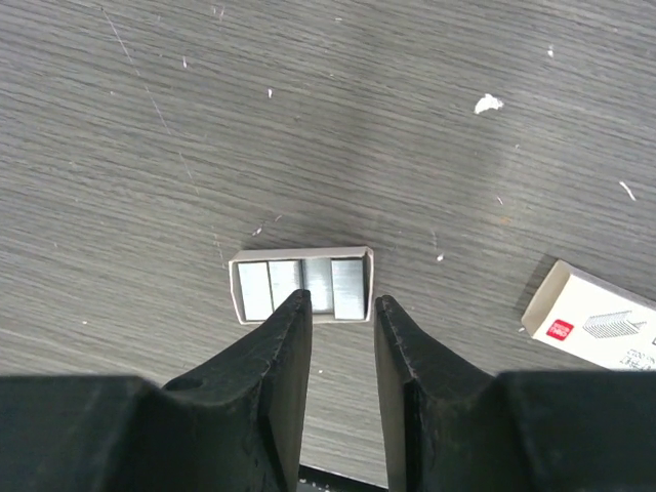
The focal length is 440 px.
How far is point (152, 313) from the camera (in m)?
0.21
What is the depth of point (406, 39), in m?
0.16
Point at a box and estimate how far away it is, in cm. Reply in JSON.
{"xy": [589, 318], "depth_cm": 17.1}
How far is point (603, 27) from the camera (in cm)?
15.4
